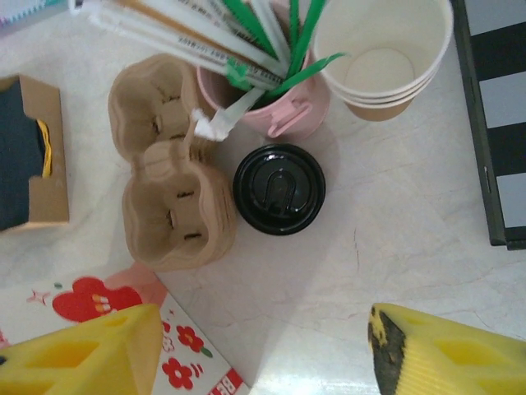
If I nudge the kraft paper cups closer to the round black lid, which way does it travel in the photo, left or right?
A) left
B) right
A
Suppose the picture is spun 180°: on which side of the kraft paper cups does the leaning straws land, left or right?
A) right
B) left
A
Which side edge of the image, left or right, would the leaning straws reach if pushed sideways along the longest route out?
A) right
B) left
A
